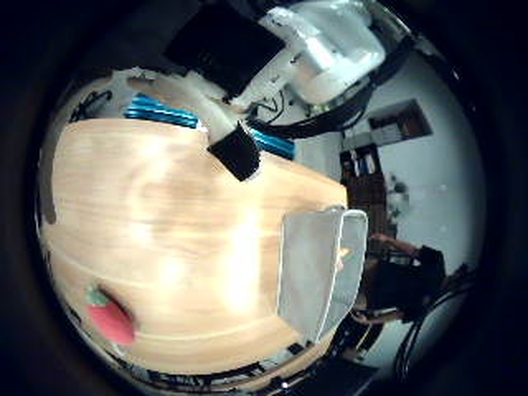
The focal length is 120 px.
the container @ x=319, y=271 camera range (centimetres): 21.5
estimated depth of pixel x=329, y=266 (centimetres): 20.0
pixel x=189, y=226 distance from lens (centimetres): 20.8
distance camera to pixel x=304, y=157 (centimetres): 160.8
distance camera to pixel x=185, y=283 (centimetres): 19.0
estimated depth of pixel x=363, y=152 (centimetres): 203.7
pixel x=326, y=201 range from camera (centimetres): 45.9
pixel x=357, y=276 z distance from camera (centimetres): 30.9
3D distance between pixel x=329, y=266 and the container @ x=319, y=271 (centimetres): 2.6
